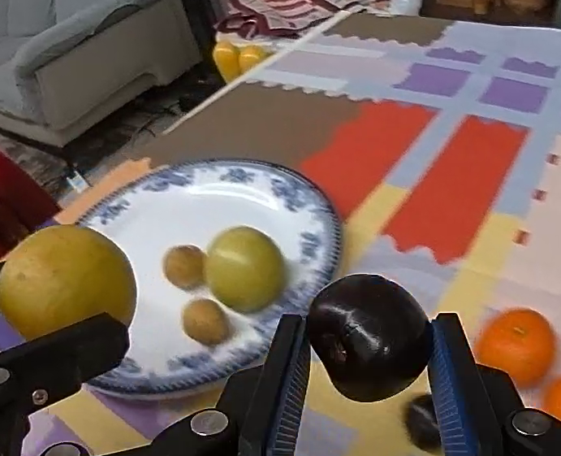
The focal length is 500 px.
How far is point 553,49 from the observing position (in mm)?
502

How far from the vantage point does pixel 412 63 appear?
0.519 metres

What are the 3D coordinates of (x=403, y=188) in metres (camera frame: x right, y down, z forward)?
(0.090, -0.028, 0.359)

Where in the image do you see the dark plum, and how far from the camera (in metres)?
[420,421], 0.204 metres

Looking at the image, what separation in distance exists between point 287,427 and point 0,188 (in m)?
0.551

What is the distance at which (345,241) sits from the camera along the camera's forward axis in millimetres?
331

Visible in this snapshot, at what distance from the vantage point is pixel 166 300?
31.6 cm

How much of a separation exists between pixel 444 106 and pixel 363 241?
0.636 ft

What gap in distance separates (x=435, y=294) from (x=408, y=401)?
0.072 m

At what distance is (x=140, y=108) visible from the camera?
7.485 ft

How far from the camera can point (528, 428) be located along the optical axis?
0.242 ft

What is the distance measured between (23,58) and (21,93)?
204 millimetres

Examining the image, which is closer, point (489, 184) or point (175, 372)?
point (175, 372)

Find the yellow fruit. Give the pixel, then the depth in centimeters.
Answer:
[66,293], 15.5 centimeters

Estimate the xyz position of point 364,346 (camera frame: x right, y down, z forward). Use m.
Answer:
(0.018, 0.026, 0.108)

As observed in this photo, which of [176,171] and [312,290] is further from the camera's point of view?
[176,171]

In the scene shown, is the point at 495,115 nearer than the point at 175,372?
No

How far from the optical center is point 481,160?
36.7cm

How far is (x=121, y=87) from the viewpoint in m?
1.975
